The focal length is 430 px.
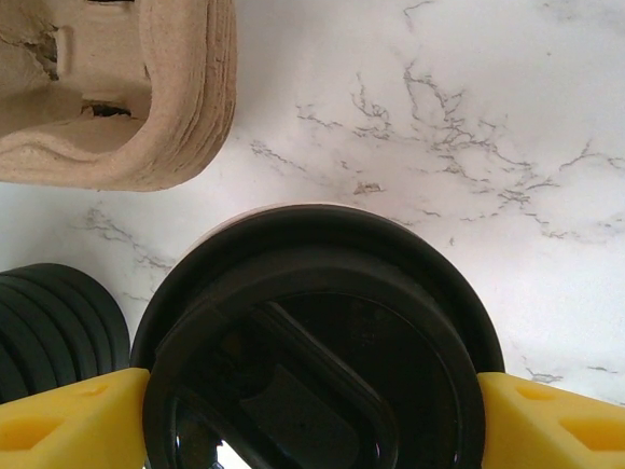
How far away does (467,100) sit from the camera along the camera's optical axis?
20.3cm

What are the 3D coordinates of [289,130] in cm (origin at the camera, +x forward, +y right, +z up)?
(21.1, -1.2, 5.2)

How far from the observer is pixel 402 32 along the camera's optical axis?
0.663 feet

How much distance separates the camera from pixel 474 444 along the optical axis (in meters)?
0.084

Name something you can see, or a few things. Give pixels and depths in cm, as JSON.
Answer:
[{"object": "black lid", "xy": [316, 344], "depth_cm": 8.2}]

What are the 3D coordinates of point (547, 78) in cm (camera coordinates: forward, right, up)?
(19.9, 11.2, 7.4)

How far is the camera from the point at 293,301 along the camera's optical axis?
82 millimetres

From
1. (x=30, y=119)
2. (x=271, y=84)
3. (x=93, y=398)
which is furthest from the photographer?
(x=271, y=84)

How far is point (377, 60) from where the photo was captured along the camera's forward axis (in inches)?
8.05

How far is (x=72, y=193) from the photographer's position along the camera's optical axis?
224 millimetres

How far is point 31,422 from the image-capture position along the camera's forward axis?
7.1 cm

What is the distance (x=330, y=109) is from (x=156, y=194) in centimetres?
9.9

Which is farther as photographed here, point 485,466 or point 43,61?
point 43,61

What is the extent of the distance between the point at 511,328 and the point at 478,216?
2.33 inches

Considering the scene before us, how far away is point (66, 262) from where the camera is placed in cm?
22.8

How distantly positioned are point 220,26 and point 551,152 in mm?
161

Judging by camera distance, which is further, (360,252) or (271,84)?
(271,84)
